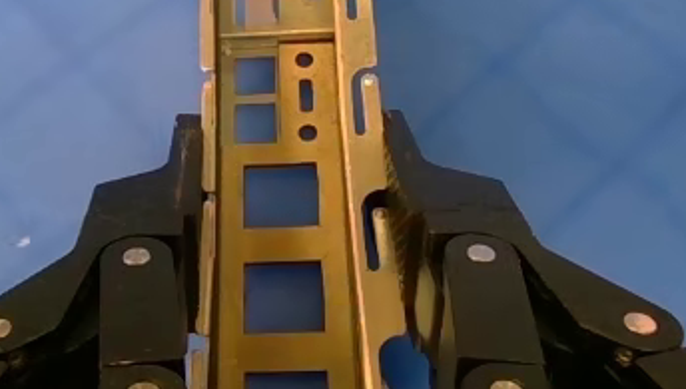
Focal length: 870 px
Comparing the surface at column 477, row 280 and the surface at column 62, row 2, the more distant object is the surface at column 62, row 2.
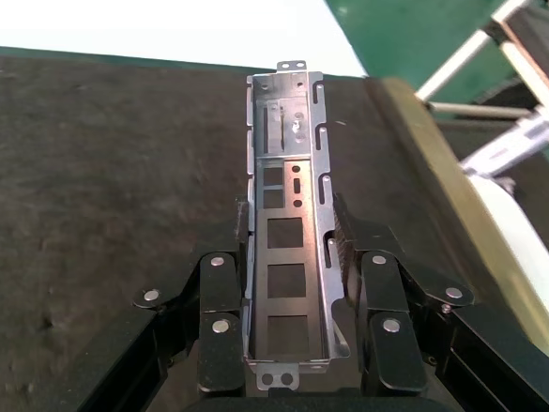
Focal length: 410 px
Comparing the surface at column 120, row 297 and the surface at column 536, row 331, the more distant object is the surface at column 536, row 331.
